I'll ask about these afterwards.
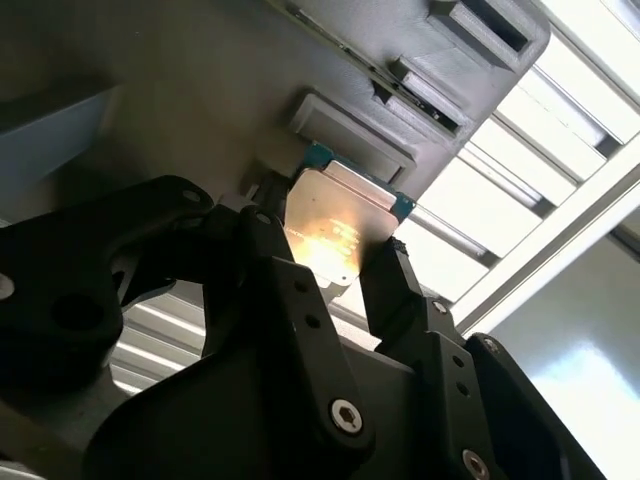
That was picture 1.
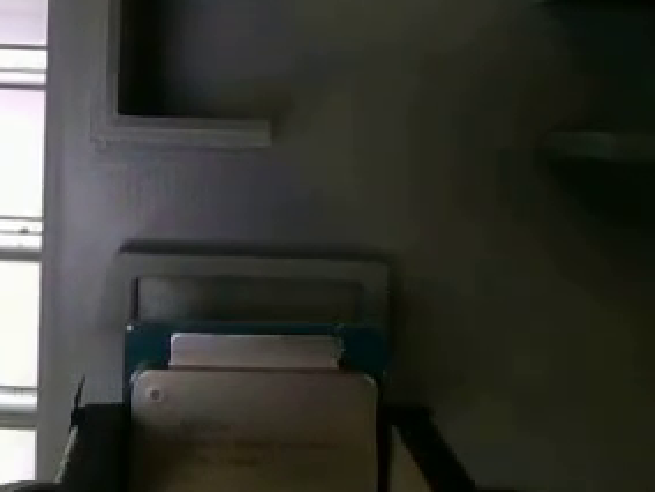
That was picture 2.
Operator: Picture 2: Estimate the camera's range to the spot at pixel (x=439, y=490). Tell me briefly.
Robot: The depth is 0.128 metres.
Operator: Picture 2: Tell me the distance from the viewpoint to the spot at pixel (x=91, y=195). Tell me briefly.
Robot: I'd say 0.196 metres.
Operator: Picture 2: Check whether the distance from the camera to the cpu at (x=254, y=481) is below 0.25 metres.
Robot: Yes
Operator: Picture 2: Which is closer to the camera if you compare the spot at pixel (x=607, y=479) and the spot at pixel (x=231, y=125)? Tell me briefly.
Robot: The spot at pixel (x=231, y=125) is closer.
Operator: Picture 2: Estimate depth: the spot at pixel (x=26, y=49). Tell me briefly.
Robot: 0.198 metres, roughly.
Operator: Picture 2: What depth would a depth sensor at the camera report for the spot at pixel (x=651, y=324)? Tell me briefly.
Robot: Its depth is about 0.218 metres.
